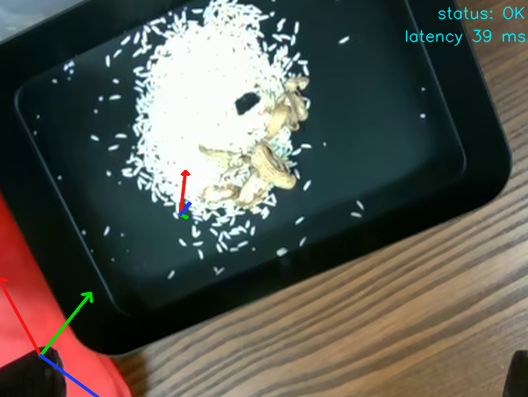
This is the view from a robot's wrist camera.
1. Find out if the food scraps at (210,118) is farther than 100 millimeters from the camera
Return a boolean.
true
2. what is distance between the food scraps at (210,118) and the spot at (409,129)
approximately 122 millimeters
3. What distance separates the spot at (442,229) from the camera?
approximately 291 millimeters
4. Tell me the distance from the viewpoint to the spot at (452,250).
approximately 292 millimeters
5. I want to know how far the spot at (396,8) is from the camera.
approximately 272 millimeters
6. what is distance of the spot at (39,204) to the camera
approximately 285 millimeters
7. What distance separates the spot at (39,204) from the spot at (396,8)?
approximately 246 millimeters
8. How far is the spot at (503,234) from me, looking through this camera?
approximately 289 millimeters
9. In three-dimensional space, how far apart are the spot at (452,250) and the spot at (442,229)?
approximately 16 millimeters
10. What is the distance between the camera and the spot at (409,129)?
approximately 281 millimeters
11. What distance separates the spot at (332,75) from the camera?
approximately 279 millimeters
